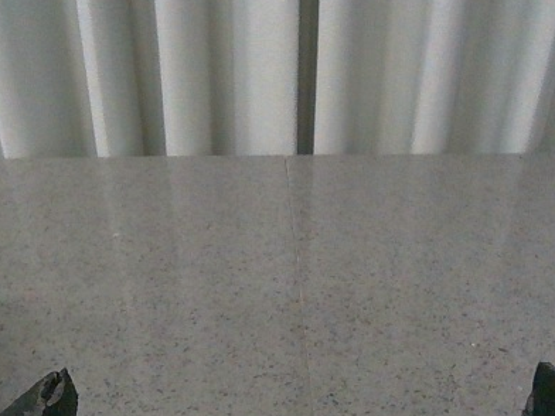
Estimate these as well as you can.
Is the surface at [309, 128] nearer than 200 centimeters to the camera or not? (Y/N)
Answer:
Y
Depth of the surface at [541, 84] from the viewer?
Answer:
66.7 centimeters
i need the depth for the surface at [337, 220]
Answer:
51.4 centimeters
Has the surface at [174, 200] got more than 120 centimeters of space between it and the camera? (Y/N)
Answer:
N
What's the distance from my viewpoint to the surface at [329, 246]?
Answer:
47.0 centimeters
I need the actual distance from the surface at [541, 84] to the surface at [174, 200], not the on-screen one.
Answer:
43.5 centimeters
